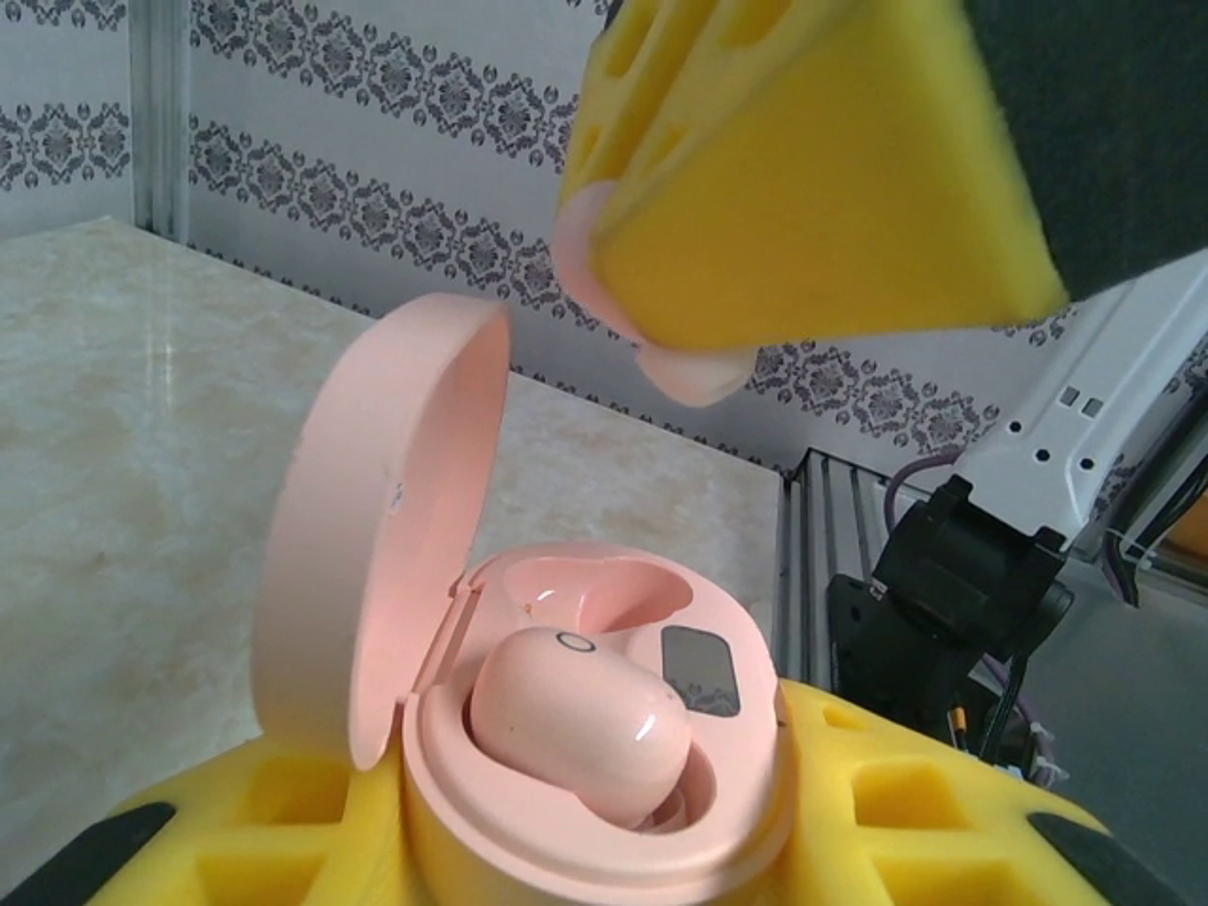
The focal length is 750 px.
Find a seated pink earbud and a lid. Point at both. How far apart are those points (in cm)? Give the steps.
Seated pink earbud: at (563, 708), depth ~ 6.6 cm
Lid: at (380, 504), depth ~ 5.2 cm
Gap across the image ~ 2.3 cm
Depth gap = 6.6 - 5.2 = 1.4 cm
Straight-line distance = sqrt(gap across the image**2 + depth gap**2) = sqrt(2.3**2 + 1.4**2) = 2.7 cm
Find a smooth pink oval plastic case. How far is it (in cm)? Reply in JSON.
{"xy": [350, 599], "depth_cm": 5.3}
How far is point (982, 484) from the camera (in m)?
0.37
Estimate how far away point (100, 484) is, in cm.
42.4
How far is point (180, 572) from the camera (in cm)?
38.7
